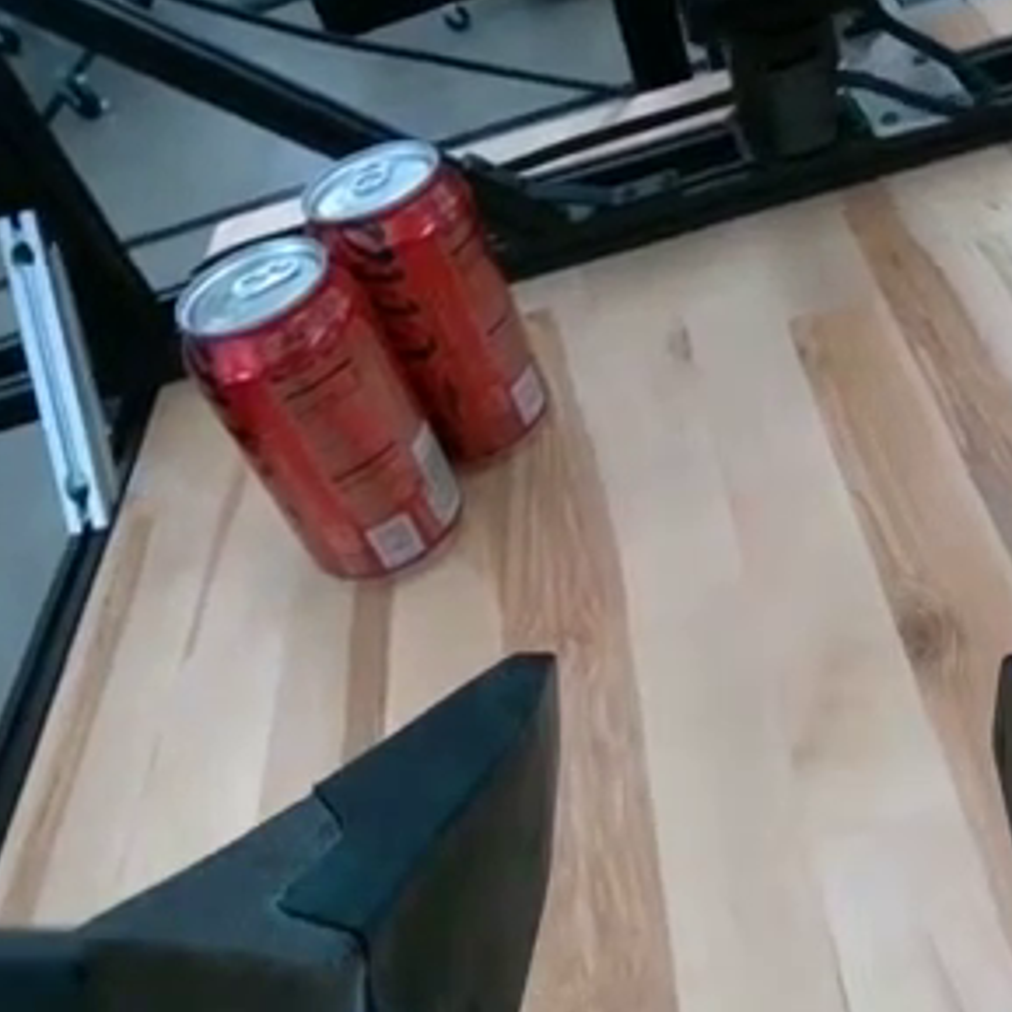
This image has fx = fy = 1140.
The round aluminium lid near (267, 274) lands on which side, right or left, if the image is flipped side-to-side?
Answer:
right
Which way should the camera pan to push the round aluminium lid out of the frame as quickly as possible: left or right?
Answer:
right
